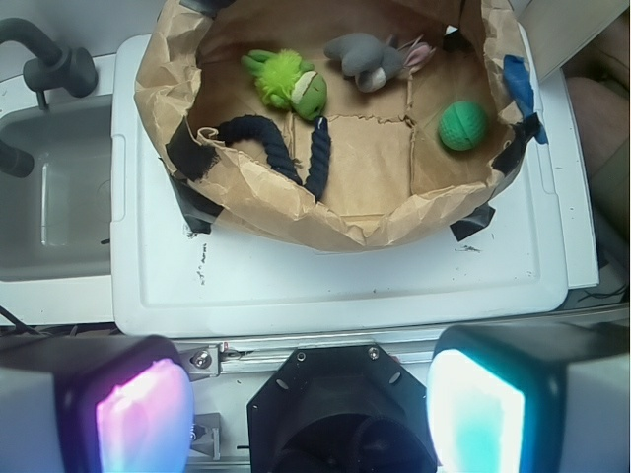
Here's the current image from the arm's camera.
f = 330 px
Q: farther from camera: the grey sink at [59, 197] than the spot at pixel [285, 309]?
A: Yes.
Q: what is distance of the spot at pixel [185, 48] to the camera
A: ~205 mm.
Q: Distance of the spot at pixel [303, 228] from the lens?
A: ~177 mm.
